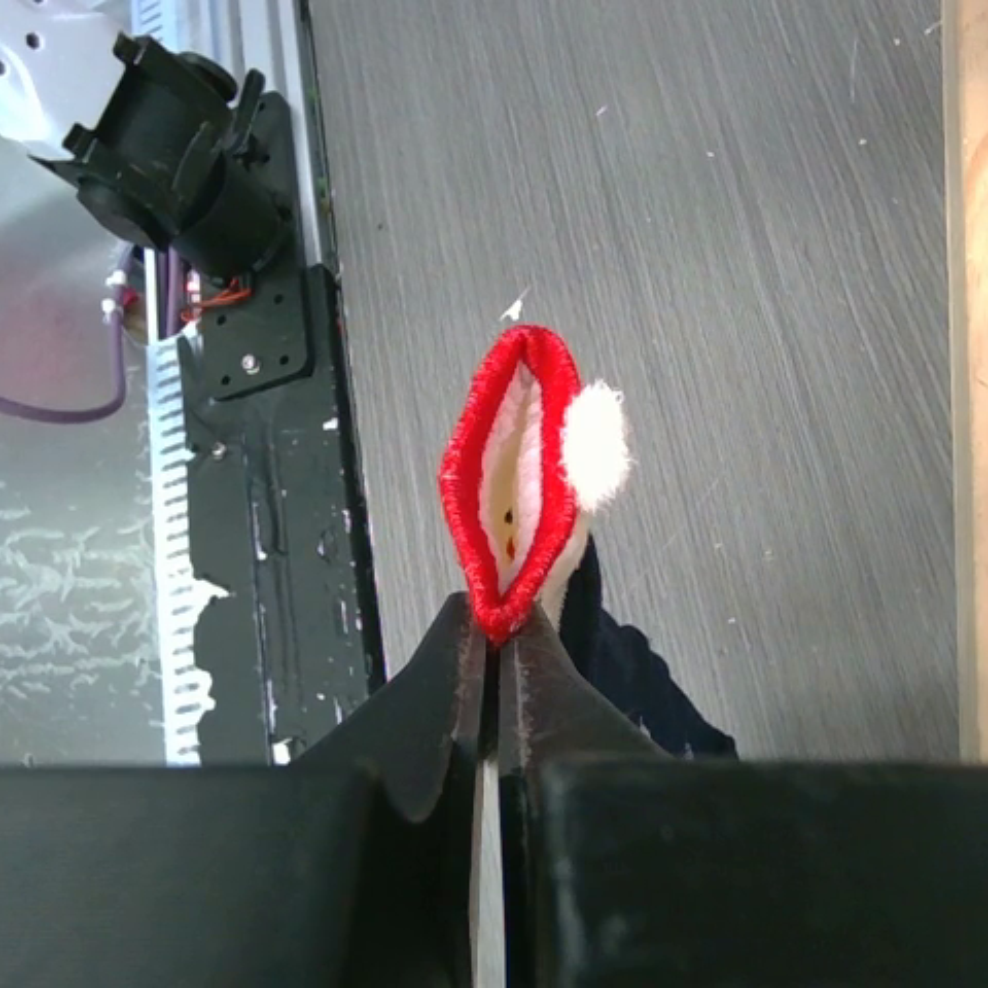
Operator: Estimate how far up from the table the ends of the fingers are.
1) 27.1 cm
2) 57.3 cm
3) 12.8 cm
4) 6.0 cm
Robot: 1
